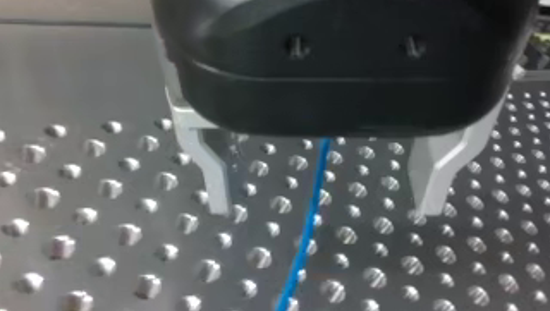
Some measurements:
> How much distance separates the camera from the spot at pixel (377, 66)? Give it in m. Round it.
I'd say 0.08 m.
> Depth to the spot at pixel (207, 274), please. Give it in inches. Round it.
Looks like 7 in.
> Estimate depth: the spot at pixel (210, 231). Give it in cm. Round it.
It's roughly 18 cm from the lens.
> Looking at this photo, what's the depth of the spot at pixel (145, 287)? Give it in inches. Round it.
That's 6 in.
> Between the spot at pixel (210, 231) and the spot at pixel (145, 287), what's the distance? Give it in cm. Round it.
Approximately 3 cm.
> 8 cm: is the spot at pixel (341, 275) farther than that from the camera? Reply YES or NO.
YES
